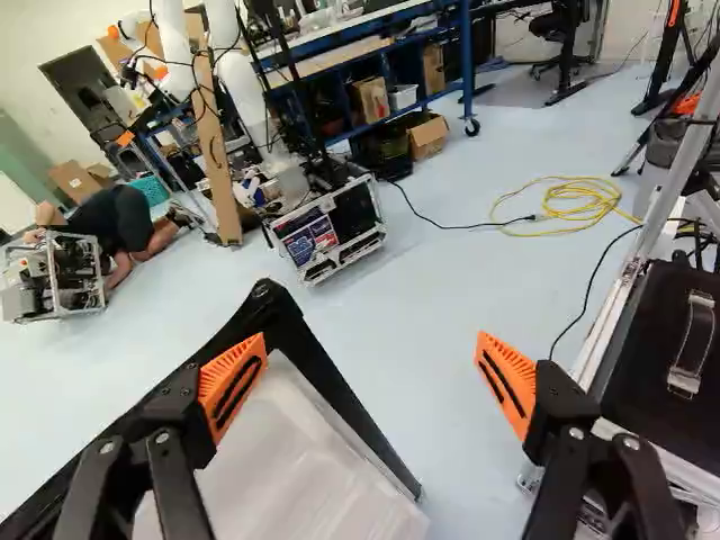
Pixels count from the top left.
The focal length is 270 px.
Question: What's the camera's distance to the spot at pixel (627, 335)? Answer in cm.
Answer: 39.4 cm

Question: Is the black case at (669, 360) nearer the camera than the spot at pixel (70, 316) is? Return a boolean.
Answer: True

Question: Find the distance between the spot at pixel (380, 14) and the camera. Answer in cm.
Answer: 164.8 cm

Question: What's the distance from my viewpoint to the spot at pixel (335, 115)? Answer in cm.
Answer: 202.6 cm

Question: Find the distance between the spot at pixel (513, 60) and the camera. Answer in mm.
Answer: 3501 mm

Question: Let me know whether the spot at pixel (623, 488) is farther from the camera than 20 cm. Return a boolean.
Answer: False

